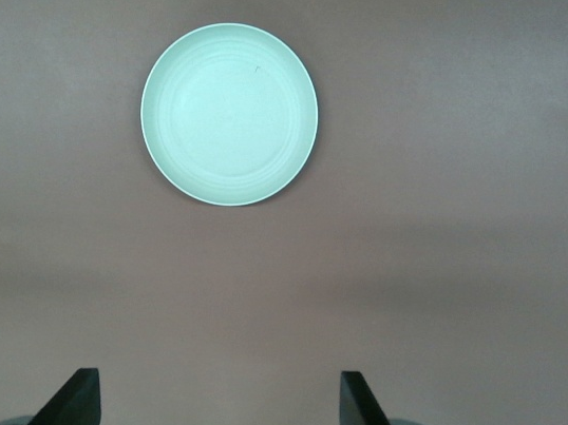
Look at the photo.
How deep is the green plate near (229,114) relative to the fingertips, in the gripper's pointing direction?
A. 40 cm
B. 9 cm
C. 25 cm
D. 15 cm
A
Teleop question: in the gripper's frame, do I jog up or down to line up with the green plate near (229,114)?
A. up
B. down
A
